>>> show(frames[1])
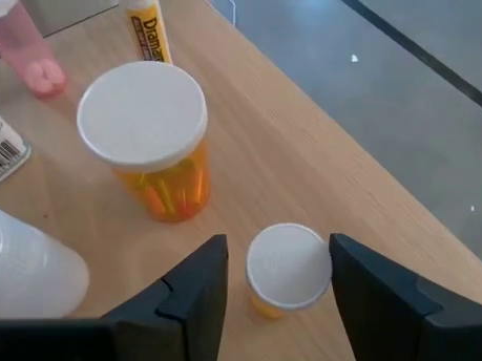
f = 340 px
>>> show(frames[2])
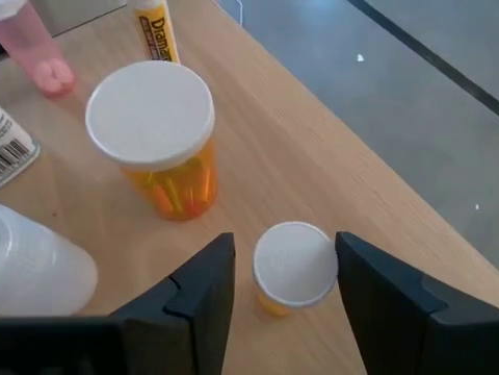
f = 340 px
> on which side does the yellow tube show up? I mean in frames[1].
left
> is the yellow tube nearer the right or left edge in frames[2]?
left
